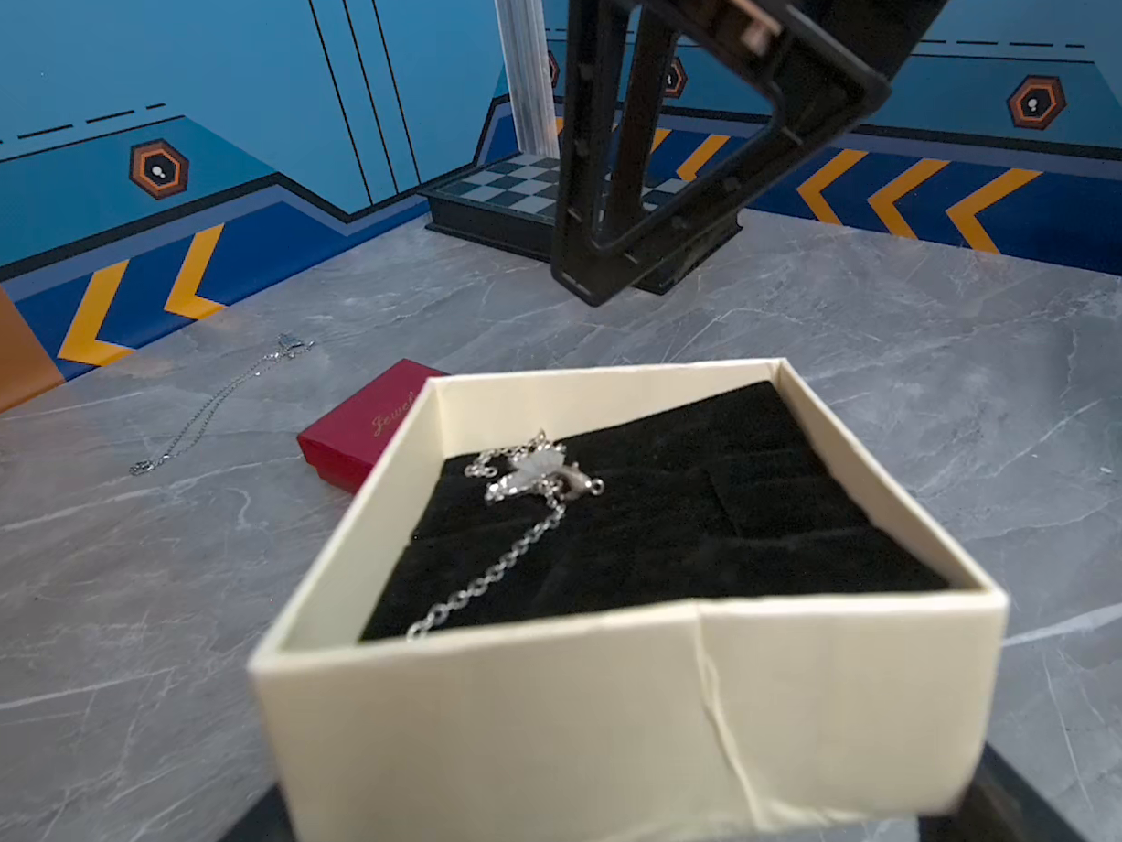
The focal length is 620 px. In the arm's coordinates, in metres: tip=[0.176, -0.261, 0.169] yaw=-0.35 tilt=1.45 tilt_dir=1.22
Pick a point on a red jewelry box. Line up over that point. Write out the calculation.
Red jewelry box: at (344, 444)
Going straight down, the gripper lands: below the image
Gap right in the image ≈ -0.176 m
Gap up in the image ≈ 0.220 m
Image right, in the arm's axes = (cos(yaw), sin(yaw)) = (cos(-0.35), sin(-0.35)) = (0.939, -0.343)
Image up, in the arm's axes = (-sin(yaw), cos(yaw)) = (0.343, 0.939)
Move = gap right × image right + gap up × image up = -0.176 × (0.939, -0.343) + 0.220 × (0.343, 0.939) = (-0.090, 0.267) m
New position = tip + move = (0.176, -0.261) + (-0.090, 0.267) = (0.086, 0.006) m
Distance to move = √((-0.090)² + 0.267²) = 0.282 m
Lined up before moving (within 0.02 m)? 0.282 ≥ 0.02, so no
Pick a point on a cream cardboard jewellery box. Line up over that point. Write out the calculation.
Cream cardboard jewellery box: at (673, 722)
Going straight down, the gripper lands: below the image
Gap right in the image ≈ 0.003 m
Gap up in the image ≈ -0.016 m, ignoring height (the point only appears above the landing spot because of the viewpoint)
Image right, in the arm's axes = (cos(yaw), sin(yaw)) = (cos(-0.35), sin(-0.35)) = (0.939, -0.343)
Image up, in the arm's axes = (-sin(yaw), cos(yaw)) = (0.343, 0.939)
Move = gap right × image right + gap up × image up = 0.003 × (0.939, -0.343) + (-0.016) × (0.343, 0.939) = (-0.003, -0.016) m
New position = tip + move = (0.176, -0.261) + (-0.003, -0.016) = (0.173, -0.277) m
Distance to move = √((-0.003)² + (-0.016)²) = 0.016 m
Lined up before moving (within 0.02 m)? 0.016 < 0.02, so yes
